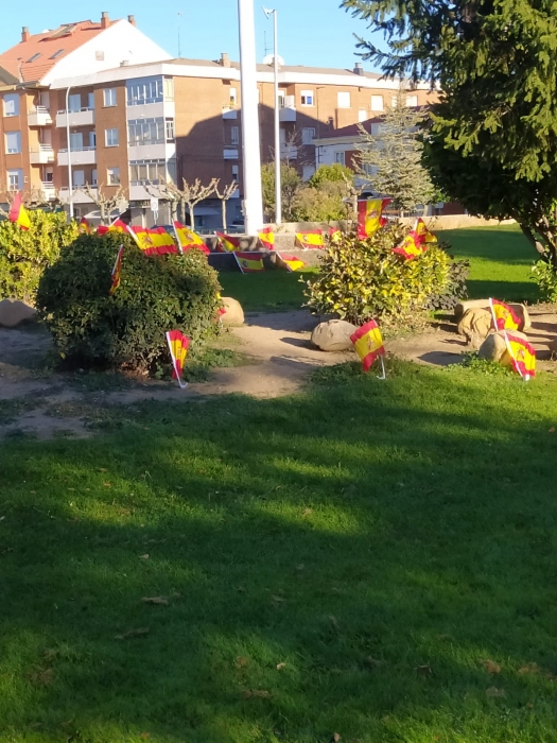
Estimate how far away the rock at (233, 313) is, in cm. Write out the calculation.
Opposite edges: (230, 297), (230, 326)
True size ≈ 36.7 cm
Size in pixels = 326 - 297 = 29 px
Focal length ≈ 1000 px
Depth = focal length * true size / size in pixels = 1000 * 36.7 / 29 = 1265.5 cm
